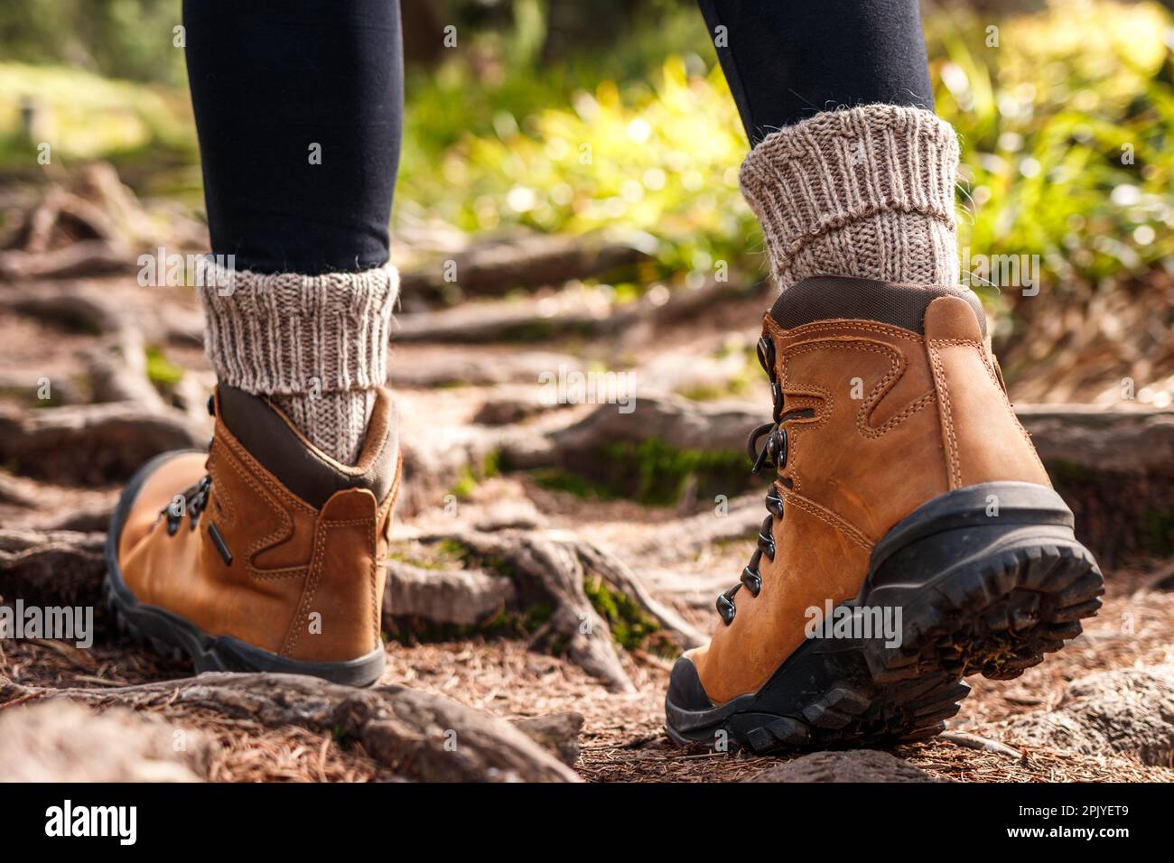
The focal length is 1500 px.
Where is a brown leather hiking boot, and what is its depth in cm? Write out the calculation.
Location: (884, 531)
Endpoints: (832, 742), (944, 288)
Apparent size = √((944 − 832)² + (742 − 288)²) = 468 px
Real size ≈ 24.2 cm
Distance from the camera = focal length × real size ÷ apparent size = 1500 × 24.2 ÷ 468 = 77.6 cm
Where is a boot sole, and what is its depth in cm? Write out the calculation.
Location: (944, 627)
Endpoints: (676, 740), (1075, 539)
Apparent size = √((1075 − 676)² + (740 − 539)²) = 447 px
Real size ≈ 21.9 cm
Distance from the camera = focal length × real size ÷ apparent size = 1500 × 21.9 ÷ 447 = 73.5 cm
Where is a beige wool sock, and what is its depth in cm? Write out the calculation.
Location: (857, 196)
Endpoints: (742, 191), (954, 199)
Apparent size = √((954 − 742)² + (199 − 191)²) = 212 px
Real size ≈ 11.1 cm
Distance from the camera = focal length × real size ÷ apparent size = 1500 × 11.1 ÷ 212 = 78.5 cm
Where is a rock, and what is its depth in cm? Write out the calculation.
Location: (844, 768)
Endpoints: (743, 780), (945, 780)
Apparent size = 945 − 743 = 202 px
Real size ≈ 9.8 cm
Distance from the camera = focal length × real size ÷ apparent size = 1500 × 9.8 ÷ 202 = 72.8 cm
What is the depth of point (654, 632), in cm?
109.2
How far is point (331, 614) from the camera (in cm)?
88.7
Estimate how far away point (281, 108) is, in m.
0.83
